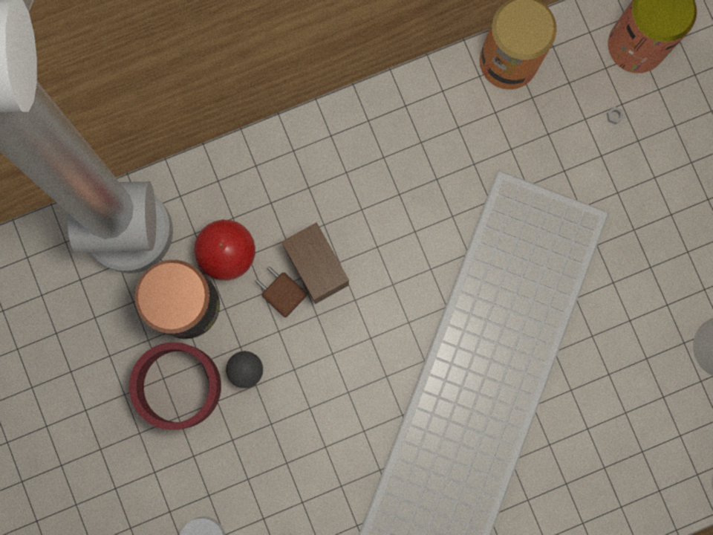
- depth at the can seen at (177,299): 116cm.
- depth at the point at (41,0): 222cm.
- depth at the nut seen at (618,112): 130cm.
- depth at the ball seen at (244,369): 123cm.
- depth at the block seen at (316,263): 122cm.
